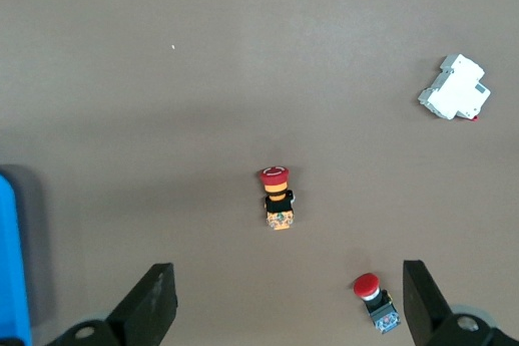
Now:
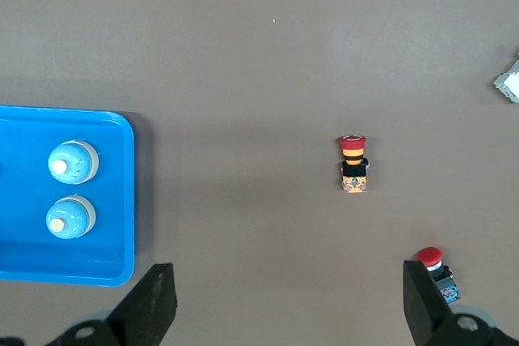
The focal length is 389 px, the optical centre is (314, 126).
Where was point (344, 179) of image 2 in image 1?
[269, 216]
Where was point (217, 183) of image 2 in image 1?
[126, 234]
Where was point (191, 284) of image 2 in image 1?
out of view
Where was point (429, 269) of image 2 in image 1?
[367, 299]
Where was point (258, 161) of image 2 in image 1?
[172, 205]
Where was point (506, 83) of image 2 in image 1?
[430, 100]
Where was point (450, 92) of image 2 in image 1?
[374, 112]
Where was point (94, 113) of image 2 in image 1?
out of view
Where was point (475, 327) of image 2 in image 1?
on the gripper
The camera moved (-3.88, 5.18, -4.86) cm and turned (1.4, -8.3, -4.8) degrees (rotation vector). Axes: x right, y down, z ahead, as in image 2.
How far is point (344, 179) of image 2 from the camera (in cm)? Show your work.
Match in image 1: (269, 216)
Lens distortion: small
Corrected for the turn = (269, 216) rotated by (-1.4, 8.3, 4.8) degrees = (318, 224)
Parallax in y = 224 − 179 = 45 px
Pixels from centre = 224 − 126 = 98 px
Depth = (focal length × move down − pixels from centre × move ahead) / parallax = (389 × 5.18 − 98 × (-4.86)) / 45 = (2015.02 − (-476.28)) / 45 = 2491.3 / 45 = 55.4 cm
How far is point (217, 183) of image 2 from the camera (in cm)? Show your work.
Match in image 1: (126, 234)
Lens distortion: small
Corrected for the turn = (126, 234) rotated by (-1.4, 8.3, 4.8) degrees = (182, 225)
Parallax in y = 225 − 183 = 42 px
Pixels from centre = 225 − 126 = 99 px
Depth = (focal length × move down − pixels from centre × move ahead) / parallax = (389 × 5.18 − 99 × (-4.86)) / 42 = (2015.02 − (-481.14)) / 42 = 2496.16 / 42 = 59.4 cm
